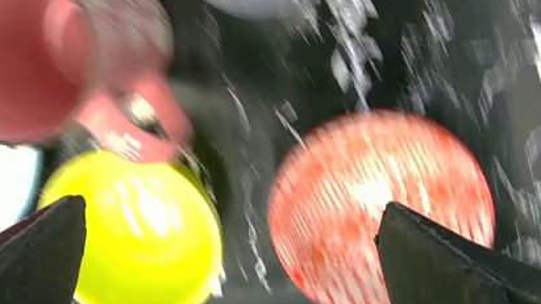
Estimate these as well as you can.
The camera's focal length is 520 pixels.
To reach the lime-yellow bowl at <153, 242>, does the peach floral plate at <357, 163> need to go left or right, judging by the image? Answer: Left.
Compared with the peach floral plate at <357, 163>, is the lime-yellow bowl at <153, 242> down or up in the picture? Answer: Down.
